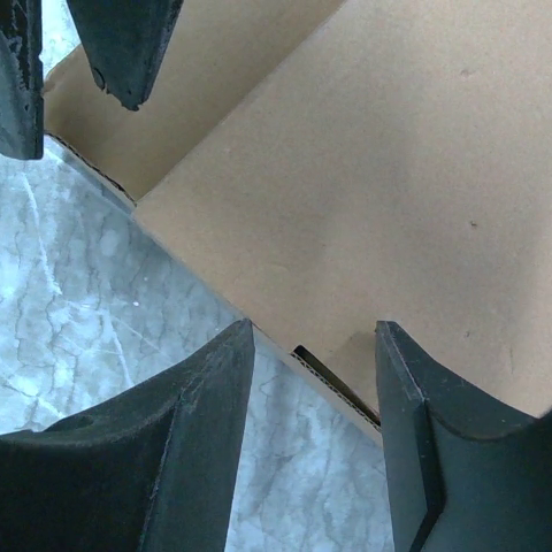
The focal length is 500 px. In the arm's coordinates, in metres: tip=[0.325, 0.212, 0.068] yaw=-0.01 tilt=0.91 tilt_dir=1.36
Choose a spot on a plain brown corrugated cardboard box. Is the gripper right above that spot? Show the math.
Plain brown corrugated cardboard box: at (505, 173)
Spot straight below the gripper: (314, 336)
Error right in the image ~ 0.062 m
Error up in the image ~ 0.053 m
Image right, in the arm's axes = (cos(yaw), sin(yaw)) = (cos(-0.01), sin(-0.01)) = (1.000, -0.010)
Image up, in the arm's axes = (-sin(yaw), cos(yaw)) = (0.010, 1.000)
Move = error right * image right + error up * image up = 0.062 * (1.000, -0.010) + 0.053 * (0.010, 1.000) = (0.063, 0.052) m
Target = tip + move = (0.325, 0.212) + (0.063, 0.052) = (0.388, 0.264) m
Length of the move = sqrt(0.063**2 + 0.052**2) = 0.082 m
Lined up (within 0.02 m)? 0.082 >= 0.02, so no
